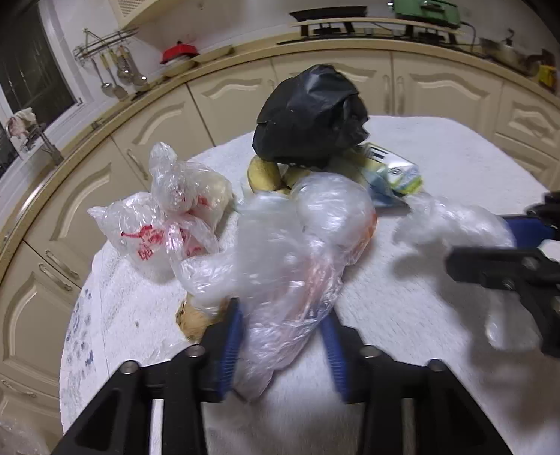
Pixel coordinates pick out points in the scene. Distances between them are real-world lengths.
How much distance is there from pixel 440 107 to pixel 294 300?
78.5 cm

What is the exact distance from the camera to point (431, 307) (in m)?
0.110

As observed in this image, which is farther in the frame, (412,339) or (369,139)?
(369,139)

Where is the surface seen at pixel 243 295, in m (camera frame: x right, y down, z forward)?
(-0.018, 0.033, 0.111)

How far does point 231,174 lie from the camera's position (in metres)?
0.240

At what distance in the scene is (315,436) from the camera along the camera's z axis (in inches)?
3.21

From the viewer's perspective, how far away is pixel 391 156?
0.170 meters

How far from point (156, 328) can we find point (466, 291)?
20.7 centimetres

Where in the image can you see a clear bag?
(299,248)

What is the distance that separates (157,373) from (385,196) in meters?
0.170

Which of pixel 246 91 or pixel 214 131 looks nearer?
pixel 246 91

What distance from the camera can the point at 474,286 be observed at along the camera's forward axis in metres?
0.108

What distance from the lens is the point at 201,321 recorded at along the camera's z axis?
119 mm

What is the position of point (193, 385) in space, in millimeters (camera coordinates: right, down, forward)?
(-27, 48, 59)

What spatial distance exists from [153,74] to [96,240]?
1.097 meters

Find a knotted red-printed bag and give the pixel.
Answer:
(160, 226)

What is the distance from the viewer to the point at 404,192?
153mm

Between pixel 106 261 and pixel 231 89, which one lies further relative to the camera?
pixel 231 89

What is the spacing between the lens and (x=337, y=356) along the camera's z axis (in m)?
0.078
